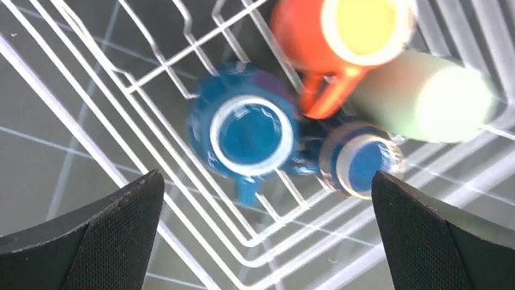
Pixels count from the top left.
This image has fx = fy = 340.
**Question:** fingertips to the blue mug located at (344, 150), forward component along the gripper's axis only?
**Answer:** 7.7 centimeters

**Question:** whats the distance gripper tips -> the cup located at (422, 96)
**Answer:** 14.0 centimeters

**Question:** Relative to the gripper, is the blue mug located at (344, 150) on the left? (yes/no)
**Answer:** no

